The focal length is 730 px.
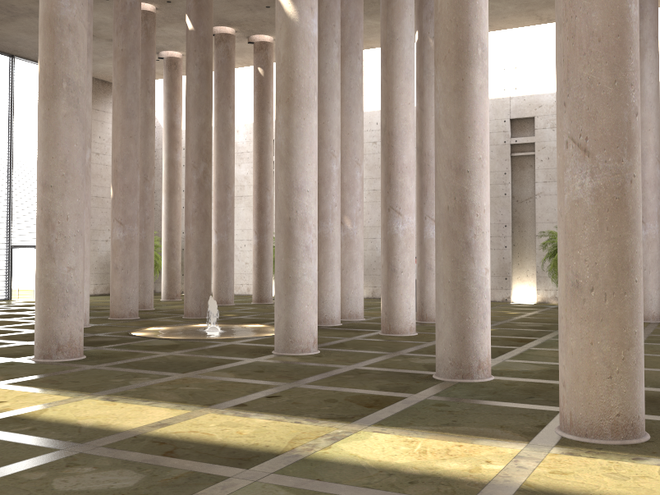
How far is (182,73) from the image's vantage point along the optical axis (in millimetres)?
34415

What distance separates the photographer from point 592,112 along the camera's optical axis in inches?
271

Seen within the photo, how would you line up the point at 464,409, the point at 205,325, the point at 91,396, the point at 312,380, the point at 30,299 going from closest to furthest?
1. the point at 464,409
2. the point at 91,396
3. the point at 312,380
4. the point at 205,325
5. the point at 30,299

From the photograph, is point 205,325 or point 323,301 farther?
point 323,301

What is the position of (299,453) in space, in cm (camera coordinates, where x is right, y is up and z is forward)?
(-27, -183, 650)

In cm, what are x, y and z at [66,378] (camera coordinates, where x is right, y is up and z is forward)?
(-383, -190, 1071)

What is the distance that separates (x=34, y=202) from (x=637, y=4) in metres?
29.9

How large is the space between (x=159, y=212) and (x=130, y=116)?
54.3 ft

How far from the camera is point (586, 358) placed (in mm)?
6888

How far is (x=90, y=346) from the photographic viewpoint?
14.5 meters

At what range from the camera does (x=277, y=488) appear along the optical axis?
5.53 m

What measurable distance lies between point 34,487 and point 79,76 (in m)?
8.86

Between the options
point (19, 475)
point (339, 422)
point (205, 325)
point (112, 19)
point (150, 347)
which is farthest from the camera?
point (112, 19)

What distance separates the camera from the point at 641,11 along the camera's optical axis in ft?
65.4

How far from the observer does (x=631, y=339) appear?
6835 mm

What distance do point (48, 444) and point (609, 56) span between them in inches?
253

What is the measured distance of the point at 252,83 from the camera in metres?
34.9

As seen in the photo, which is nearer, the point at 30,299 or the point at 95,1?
the point at 95,1

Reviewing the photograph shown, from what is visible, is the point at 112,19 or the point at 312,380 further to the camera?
the point at 112,19

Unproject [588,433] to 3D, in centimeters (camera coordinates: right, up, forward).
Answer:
(245, -176, 687)

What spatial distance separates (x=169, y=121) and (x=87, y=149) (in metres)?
12.4

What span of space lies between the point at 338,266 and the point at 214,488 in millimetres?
13703

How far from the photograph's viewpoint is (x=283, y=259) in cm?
1326
